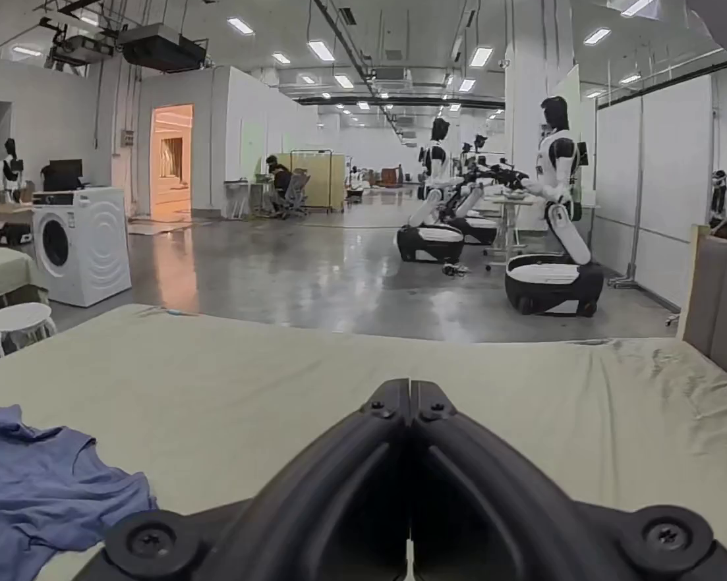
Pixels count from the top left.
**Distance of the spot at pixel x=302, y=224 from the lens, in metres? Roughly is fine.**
6.75

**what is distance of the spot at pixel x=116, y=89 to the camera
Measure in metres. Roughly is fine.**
5.96

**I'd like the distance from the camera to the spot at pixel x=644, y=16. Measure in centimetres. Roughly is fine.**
492

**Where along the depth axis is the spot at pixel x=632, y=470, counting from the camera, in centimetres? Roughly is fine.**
50

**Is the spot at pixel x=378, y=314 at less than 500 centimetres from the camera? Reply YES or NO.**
YES

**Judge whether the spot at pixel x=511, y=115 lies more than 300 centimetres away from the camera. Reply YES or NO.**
YES

